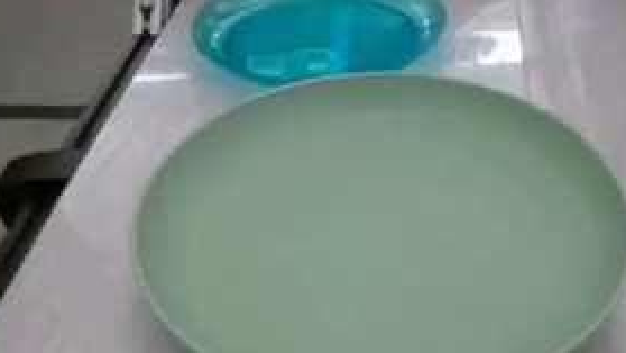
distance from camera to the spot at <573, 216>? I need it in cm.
Roughly 29 cm from the viewpoint.
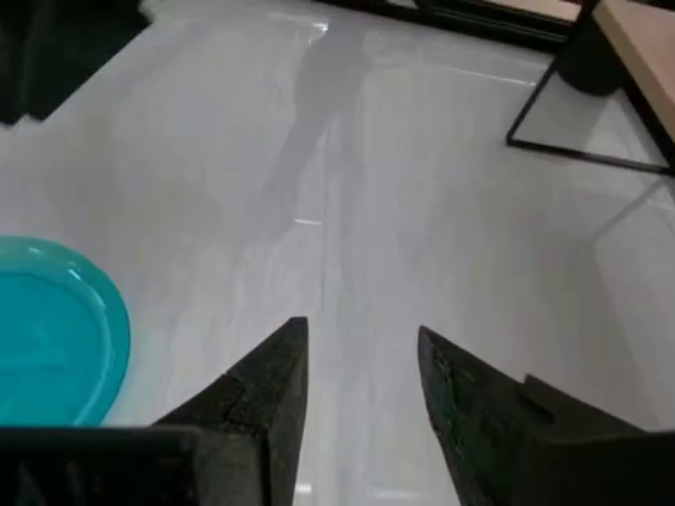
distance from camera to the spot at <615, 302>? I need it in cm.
Roughly 37 cm from the viewpoint.
